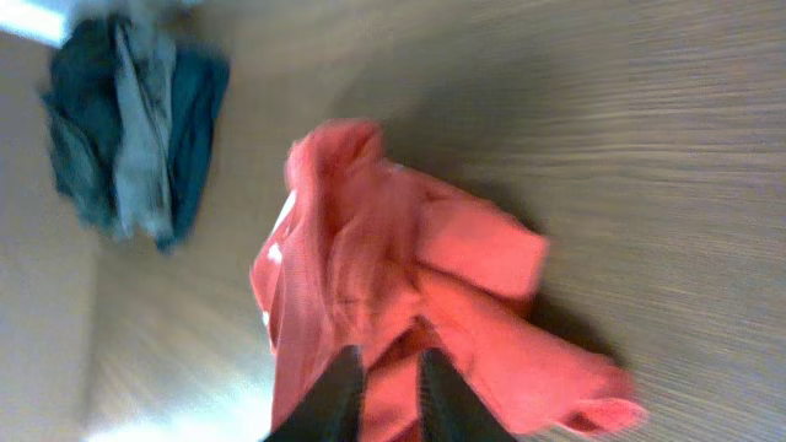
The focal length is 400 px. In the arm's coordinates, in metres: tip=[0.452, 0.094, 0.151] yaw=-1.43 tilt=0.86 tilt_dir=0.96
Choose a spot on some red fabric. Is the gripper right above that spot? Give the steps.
Red fabric: at (397, 269)
Going straight down, the gripper lands at: (581, 311)
Error right in the picture ≈ -0.077 m
Error up in the picture ≈ 0.022 m
Picture right, in the arm's axes = (cos(yaw), sin(yaw)) = (cos(-1.43), sin(-1.43)) = (0.140, -0.990)
Picture up, in the arm's axes = (-sin(yaw), cos(yaw)) = (0.990, 0.140)
Move = error right × picture right + error up × picture up = -0.077 × (0.140, -0.990) + 0.022 × (0.990, 0.140) = (0.011, 0.079) m
Target = tip + move = (0.452, 0.094) + (0.011, 0.079) = (0.463, 0.173) m
Distance to move = √(0.011² + 0.079²) = 0.080 m
Lined up (within 0.02 m)? 0.080 ≥ 0.02, so no
